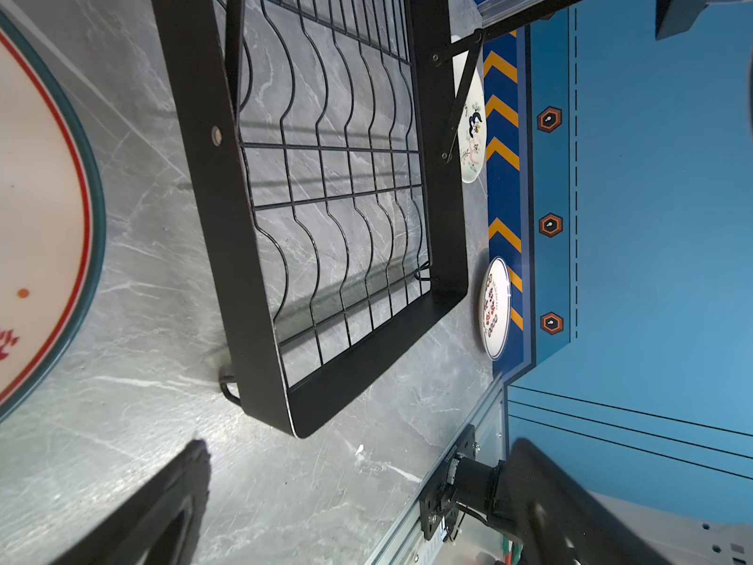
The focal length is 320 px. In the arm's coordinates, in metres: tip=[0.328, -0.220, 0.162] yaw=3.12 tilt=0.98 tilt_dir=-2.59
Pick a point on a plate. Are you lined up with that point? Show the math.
Plate: pixel (13, 216)
Spot straight below the gripper: (159, 371)
Gap right in the picture ≈ -0.059 m
Gap up in the picture ≈ 0.077 m
Picture right, in the arm's axes = (cos(yaw), sin(yaw)) = (cos(3.12), sin(3.12)) = (-1.000, 0.022)
Picture up, in the arm's axes = (-sin(yaw), cos(yaw)) = (-0.022, -1.000)
Move = gap right × picture right + gap up × picture up = -0.059 × (-1.000, 0.022) + 0.077 × (-0.022, -1.000) = (0.057, -0.078) m
Target = tip + move = (0.328, -0.220) + (0.057, -0.078) = (0.385, -0.298) m
Length of the move = √(0.057² + (-0.078)²) = 0.097 m
Lined up (within 0.02 m)? 0.097 ≥ 0.02, so no
